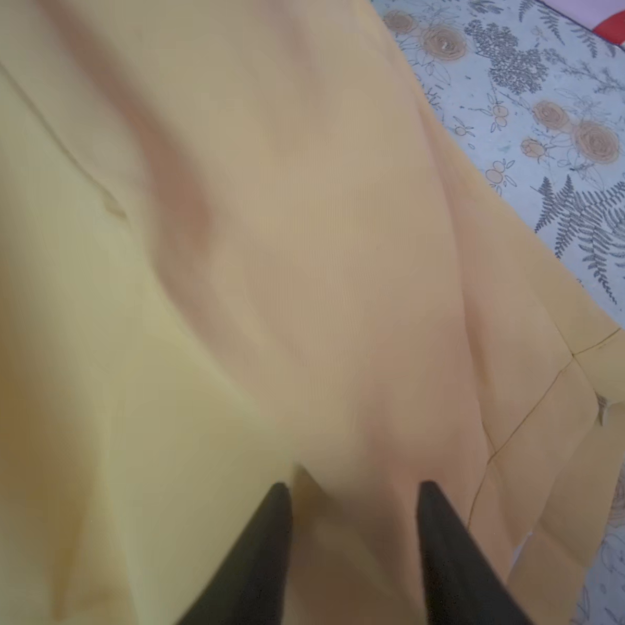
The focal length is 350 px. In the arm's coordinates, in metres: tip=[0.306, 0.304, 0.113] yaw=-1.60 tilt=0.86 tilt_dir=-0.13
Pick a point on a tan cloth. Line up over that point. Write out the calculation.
Tan cloth: at (291, 202)
Going straight down, the gripper lands at: (333, 484)
Error right in the image ~ -0.022 m
Error up in the image ~ 0.084 m
Image right, in the arm's axes = (cos(yaw), sin(yaw)) = (cos(-1.60), sin(-1.60)) = (-0.029, -1.000)
Image up, in the arm's axes = (-sin(yaw), cos(yaw)) = (1.000, -0.029)
Move = error right * image right + error up * image up = -0.022 * (-0.029, -1.000) + 0.084 * (1.000, -0.029) = (0.085, 0.020) m
New position = tip + move = (0.306, 0.304) + (0.085, 0.020) = (0.391, 0.324) m
Distance to move = sqrt(0.085**2 + 0.020**2) = 0.087 m
Lined up already (within 0.02 m)? 0.087 >= 0.02, so no
